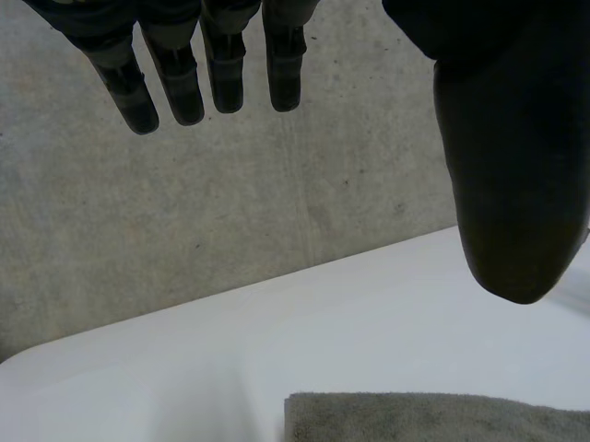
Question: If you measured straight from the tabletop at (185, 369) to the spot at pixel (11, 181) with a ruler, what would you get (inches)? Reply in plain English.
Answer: Taking depth into account, the tabletop at (185, 369) and the spot at pixel (11, 181) are 15.9 inches apart.

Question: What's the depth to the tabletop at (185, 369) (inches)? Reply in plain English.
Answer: The camera is separated from the tabletop at (185, 369) by 18.7 inches.

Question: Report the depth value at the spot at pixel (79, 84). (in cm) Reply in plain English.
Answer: The camera is separated from the spot at pixel (79, 84) by 55.9 centimetres.

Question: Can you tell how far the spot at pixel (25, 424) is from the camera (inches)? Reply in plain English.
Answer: The spot at pixel (25, 424) sits 16.8 inches from the camera.

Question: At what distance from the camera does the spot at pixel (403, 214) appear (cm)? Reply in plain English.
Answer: Measured from the camera, the spot at pixel (403, 214) is 77.9 centimetres away.

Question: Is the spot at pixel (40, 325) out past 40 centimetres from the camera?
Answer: yes

